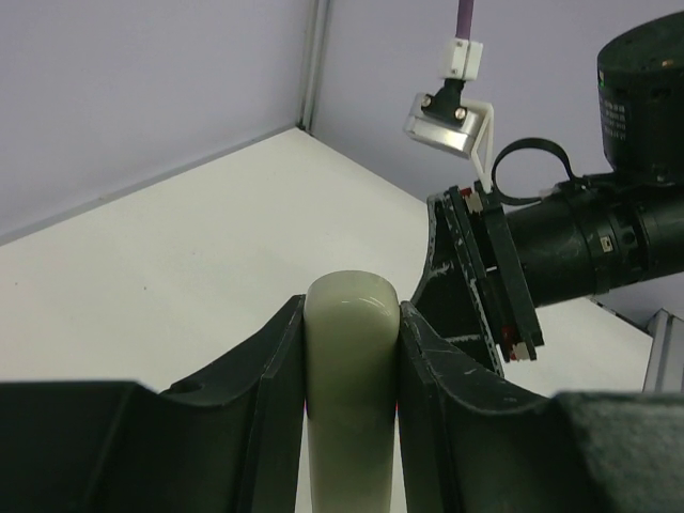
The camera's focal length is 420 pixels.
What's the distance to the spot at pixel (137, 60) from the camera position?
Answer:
541 millimetres
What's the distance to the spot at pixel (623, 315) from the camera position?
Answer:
676 millimetres
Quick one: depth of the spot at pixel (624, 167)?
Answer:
189 millimetres
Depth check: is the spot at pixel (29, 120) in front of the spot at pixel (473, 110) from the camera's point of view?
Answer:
no
